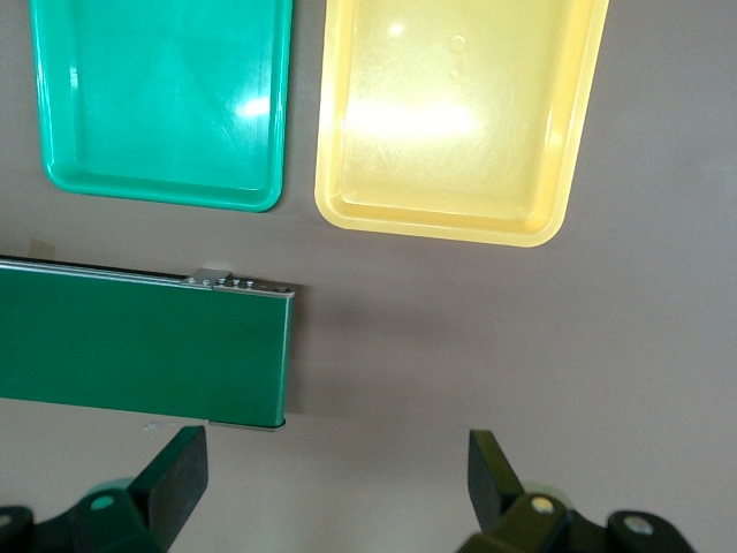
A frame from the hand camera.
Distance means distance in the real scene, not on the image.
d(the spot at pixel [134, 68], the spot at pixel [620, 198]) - 54 centimeters
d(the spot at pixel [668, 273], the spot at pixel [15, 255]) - 76 centimeters
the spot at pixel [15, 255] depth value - 52 centimeters
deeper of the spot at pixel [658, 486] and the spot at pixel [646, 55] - the spot at pixel [658, 486]
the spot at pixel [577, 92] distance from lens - 44 centimeters
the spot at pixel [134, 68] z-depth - 46 centimeters
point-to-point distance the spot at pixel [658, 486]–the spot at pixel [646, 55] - 53 centimeters
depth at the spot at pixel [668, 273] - 51 centimeters
